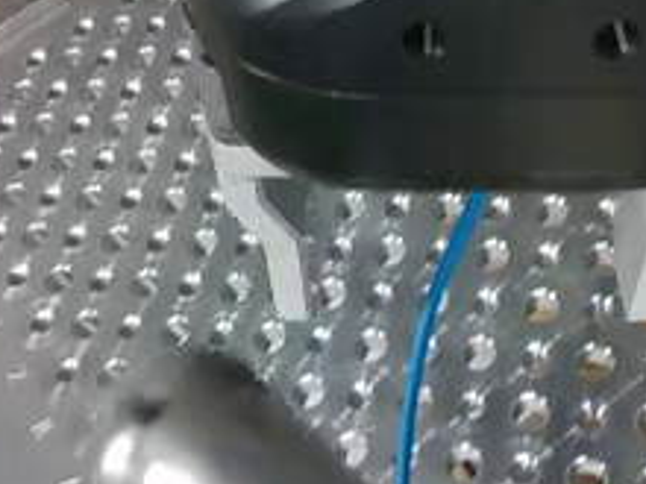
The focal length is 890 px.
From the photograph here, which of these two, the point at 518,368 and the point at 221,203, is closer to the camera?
the point at 518,368

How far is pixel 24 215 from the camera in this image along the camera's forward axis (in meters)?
0.287

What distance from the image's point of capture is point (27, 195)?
0.291m

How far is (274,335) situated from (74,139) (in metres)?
0.107

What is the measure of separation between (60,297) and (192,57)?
91 millimetres

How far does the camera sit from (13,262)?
27.8 centimetres

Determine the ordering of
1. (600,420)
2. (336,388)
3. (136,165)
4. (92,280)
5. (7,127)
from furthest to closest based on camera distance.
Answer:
1. (7,127)
2. (136,165)
3. (92,280)
4. (336,388)
5. (600,420)

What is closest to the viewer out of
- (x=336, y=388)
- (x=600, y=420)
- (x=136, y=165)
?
(x=600, y=420)

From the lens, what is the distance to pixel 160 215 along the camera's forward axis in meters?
0.271

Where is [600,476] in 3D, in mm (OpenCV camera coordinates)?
(62, 53, 194)

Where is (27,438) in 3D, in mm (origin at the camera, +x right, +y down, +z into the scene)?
(-78, 52, 244)

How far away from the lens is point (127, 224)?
273 mm

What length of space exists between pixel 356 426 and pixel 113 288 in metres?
0.087

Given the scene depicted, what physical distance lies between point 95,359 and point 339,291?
70 mm

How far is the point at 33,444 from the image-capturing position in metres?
0.243

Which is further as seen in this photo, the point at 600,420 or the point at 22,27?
the point at 22,27

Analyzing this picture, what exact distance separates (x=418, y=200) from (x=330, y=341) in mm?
47

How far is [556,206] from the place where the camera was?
0.232 meters

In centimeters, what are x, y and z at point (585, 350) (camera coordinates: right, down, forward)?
(6.3, 2.6, 21.0)

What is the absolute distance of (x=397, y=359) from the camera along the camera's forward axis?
0.224 meters

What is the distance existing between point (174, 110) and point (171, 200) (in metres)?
0.033

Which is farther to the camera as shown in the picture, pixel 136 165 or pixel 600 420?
pixel 136 165

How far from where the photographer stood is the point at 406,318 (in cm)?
22.9
